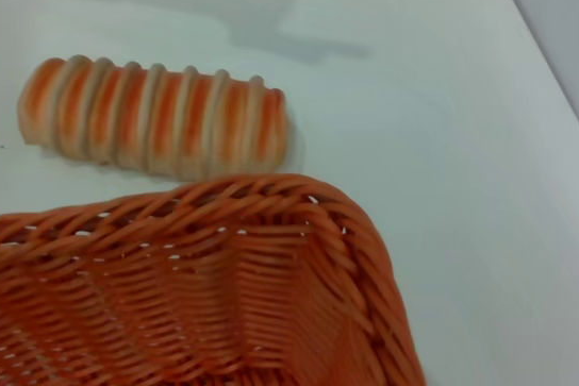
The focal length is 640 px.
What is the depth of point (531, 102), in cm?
38.7
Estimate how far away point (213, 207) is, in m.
0.21
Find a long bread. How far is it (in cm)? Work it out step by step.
Pixel: (153, 115)
Edge pixels: (18, 106), (288, 134)
Size in the image = √((288 − 18)² + (134 − 106)²) = 271 px
Actual size ≈ 13.6 cm
Distance from the camera = focal length × actual size ÷ size in the image = 640 × 13.6 ÷ 271 = 32.1 cm
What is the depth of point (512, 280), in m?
0.32
